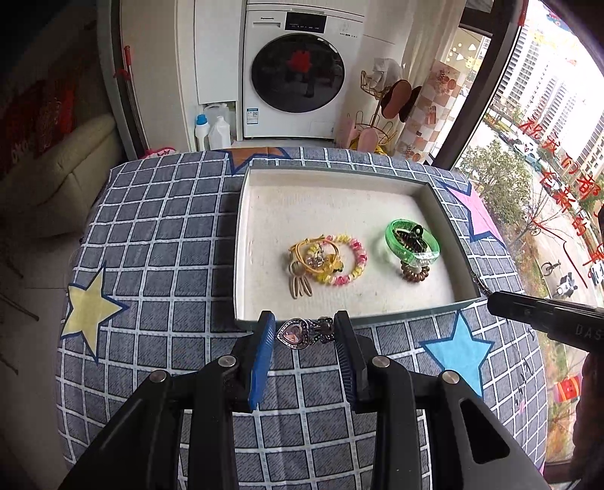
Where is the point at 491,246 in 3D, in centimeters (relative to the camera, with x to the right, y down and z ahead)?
(35.1, -2.1, 33.3)

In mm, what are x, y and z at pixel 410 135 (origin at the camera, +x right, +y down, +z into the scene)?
(494, -570, 892)

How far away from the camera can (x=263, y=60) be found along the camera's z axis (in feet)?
2.79

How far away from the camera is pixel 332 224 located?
295mm

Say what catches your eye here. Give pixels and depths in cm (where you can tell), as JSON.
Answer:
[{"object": "brown coil tie", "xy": [413, 273]}, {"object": "yellow star", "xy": [89, 307]}, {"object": "pink heart hair clip", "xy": [304, 334], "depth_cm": 12.1}, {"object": "washing machine", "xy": [298, 75], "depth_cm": 94.0}, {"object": "tray", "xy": [242, 241]}, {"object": "pink-yellow bead bracelet", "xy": [353, 260]}]

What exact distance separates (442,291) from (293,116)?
4.201 ft

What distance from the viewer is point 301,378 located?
198 millimetres

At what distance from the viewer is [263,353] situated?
0.293ft

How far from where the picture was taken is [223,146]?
111.5 cm

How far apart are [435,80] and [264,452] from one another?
1173 millimetres

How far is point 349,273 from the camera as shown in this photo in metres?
0.26

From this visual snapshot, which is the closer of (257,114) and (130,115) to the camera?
(130,115)

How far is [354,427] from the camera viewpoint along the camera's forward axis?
0.574 ft

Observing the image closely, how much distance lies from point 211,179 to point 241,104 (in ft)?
3.60

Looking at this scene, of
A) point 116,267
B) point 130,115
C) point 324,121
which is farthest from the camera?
point 324,121

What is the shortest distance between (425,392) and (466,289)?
259mm

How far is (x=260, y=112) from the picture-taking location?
3.725 feet

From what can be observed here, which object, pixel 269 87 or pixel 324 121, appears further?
pixel 324 121
